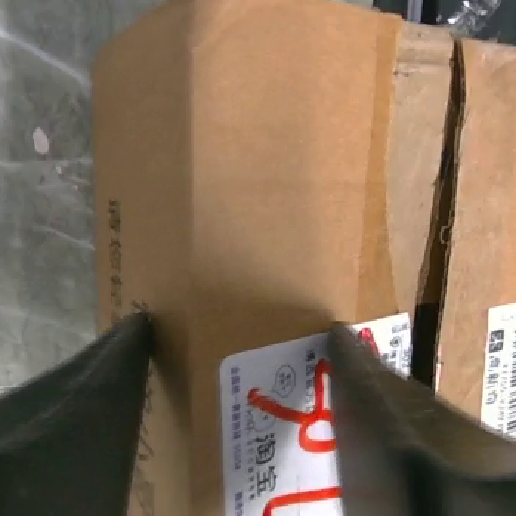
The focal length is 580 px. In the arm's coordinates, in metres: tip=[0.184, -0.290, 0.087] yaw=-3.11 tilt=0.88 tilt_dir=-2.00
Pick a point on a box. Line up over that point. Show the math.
Box: pixel (312, 161)
Where the gripper would land: (239, 334)
Offset right in the image: about 0.010 m
Offset up in the image: about 0.043 m
Image right, in the arm's axes = (cos(yaw), sin(yaw)) = (cos(-3.11), sin(-3.11)) = (-1.000, -0.032)
Image up, in the arm's axes = (-sin(yaw), cos(yaw)) = (0.032, -1.000)
Move = offset right * image right + offset up * image up = 0.010 * (-1.000, -0.032) + 0.043 * (0.032, -1.000) = (-0.009, -0.043) m
Target = tip + move = (0.184, -0.290) + (-0.009, -0.043) = (0.175, -0.333) m
Length of the move = sqrt((-0.009)^2 + (-0.043)^2) = 0.044 m
Lined up before the move (within 0.02 m)? 0.044 >= 0.02, so no
